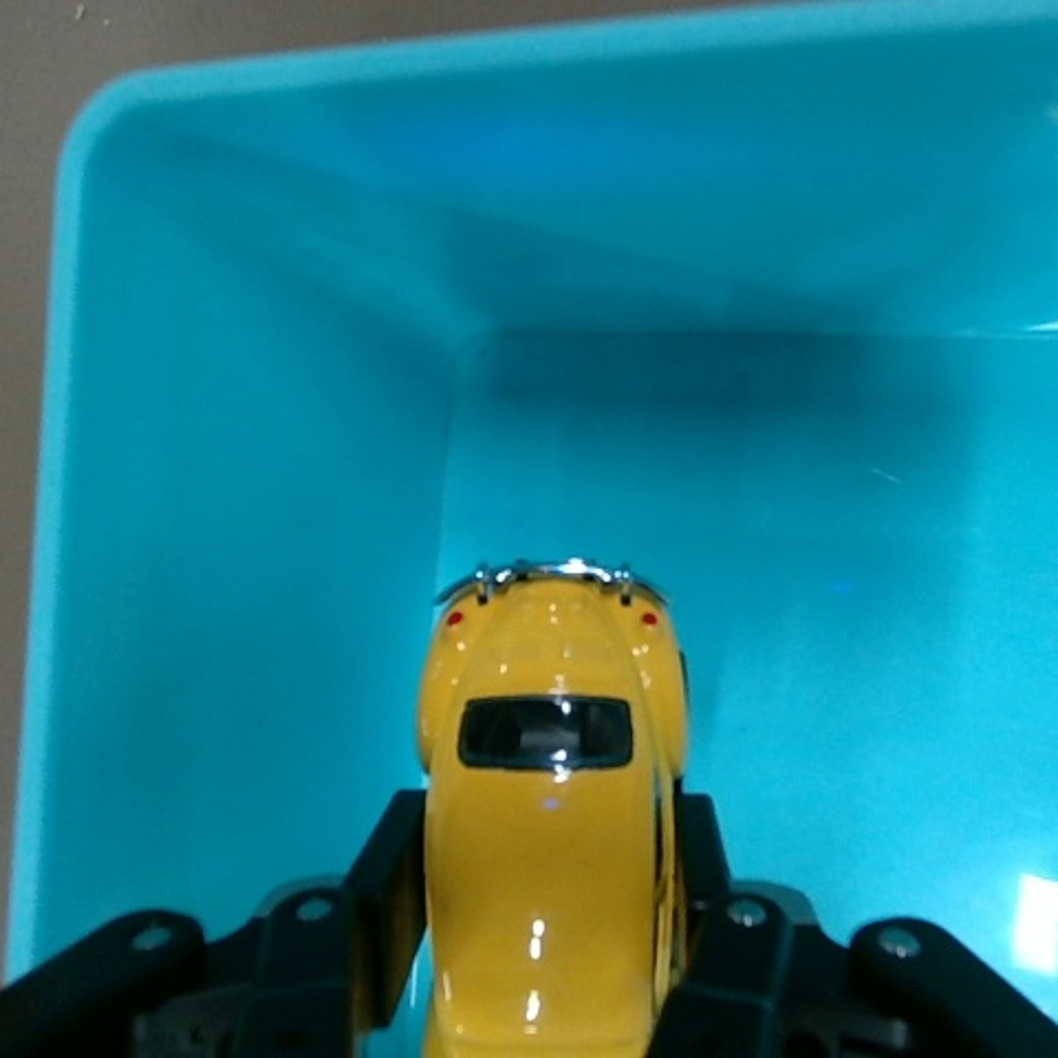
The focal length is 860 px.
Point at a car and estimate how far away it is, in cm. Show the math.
Pixel: (547, 805)
Edges: (427, 814), (676, 812)
Span in the image = √((676 - 427)² + (814 - 812)²) = 249 px
Real span ≈ 4.0 cm
Distance from the camera = focal length · real span / span in the image = 860 · 4.0 / 249 = 13.8 cm
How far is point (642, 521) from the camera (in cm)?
20.3
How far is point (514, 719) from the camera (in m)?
0.137
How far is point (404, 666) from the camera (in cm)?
21.1
